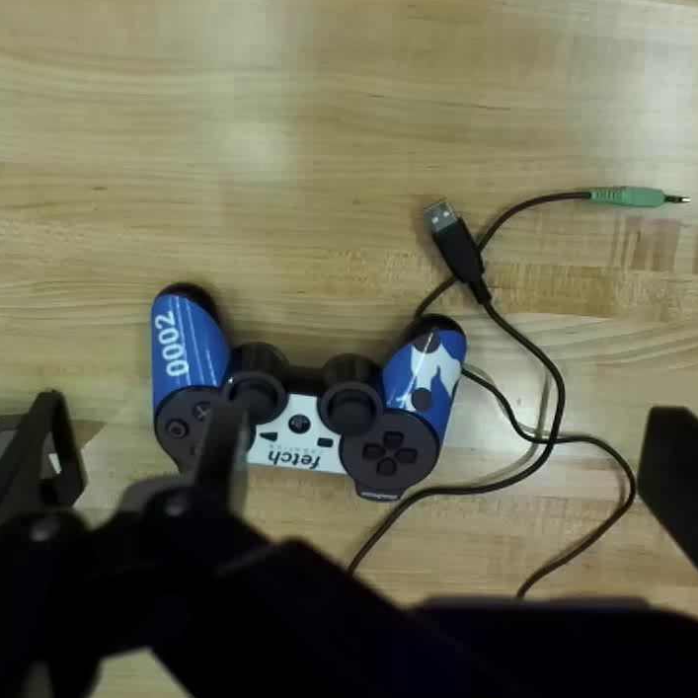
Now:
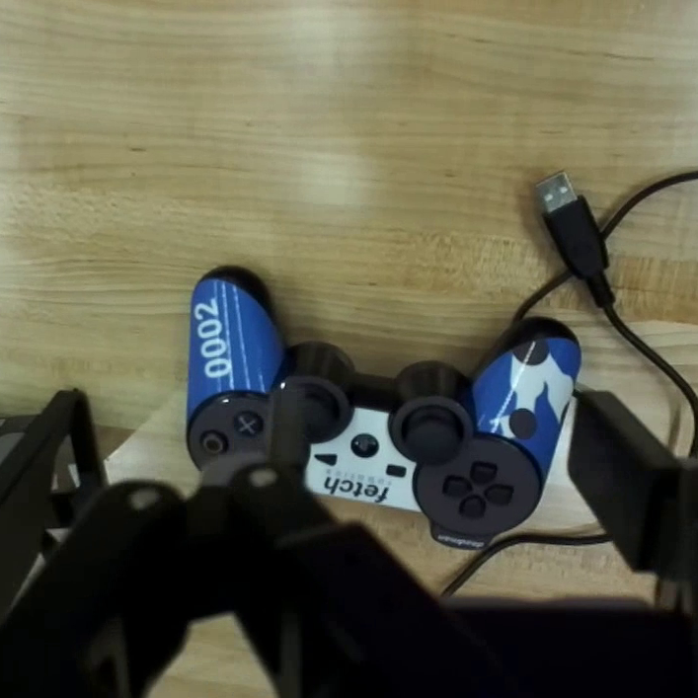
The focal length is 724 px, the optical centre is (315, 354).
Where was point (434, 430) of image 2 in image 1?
[353, 409]
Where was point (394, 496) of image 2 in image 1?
[325, 462]
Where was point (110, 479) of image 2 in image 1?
[86, 465]
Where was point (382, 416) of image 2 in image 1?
[312, 399]
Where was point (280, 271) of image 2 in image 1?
[224, 285]
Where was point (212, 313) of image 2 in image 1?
[170, 323]
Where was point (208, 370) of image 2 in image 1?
[169, 370]
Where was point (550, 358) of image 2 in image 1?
[442, 347]
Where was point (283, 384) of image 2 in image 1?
[231, 379]
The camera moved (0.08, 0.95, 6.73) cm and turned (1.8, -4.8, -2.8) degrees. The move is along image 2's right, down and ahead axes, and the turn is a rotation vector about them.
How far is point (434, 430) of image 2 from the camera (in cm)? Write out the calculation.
In image 1: (353, 409)
Lens distortion: small
With the camera's turn undone = (353, 409) rotated by (-1.8, 4.8, 2.8) degrees = (411, 436)
Parallax in x = 411 - 434 = -23 px
Pixels from centre = 411 - 315 = 96 px
Depth = (focal length * move right - pixels from centre * move ahead) / parallax = (724 * 0.08 - 96 * 6.73) / (-23) = (57.92 - 646.08) / (-23) = -588.16 / (-23) = 25.6 cm
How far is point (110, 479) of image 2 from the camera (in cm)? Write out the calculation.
In image 1: (86, 465)
Lens distortion: small
With the camera's turn undone = (86, 465) rotated by (-1.8, 4.8, 2.8) degrees = (145, 476)
Parallax in x = 145 - 110 = 35 px
Pixels from centre = 145 - 315 = -170 px
Depth = (focal length * move right - pixels from centre * move ahead) / parallax = (724 * 0.08 - (-170) * 6.73) / 35 = (57.92 - (-1144.1)) / 35 = 1202.02 / 35 = 34.3 cm
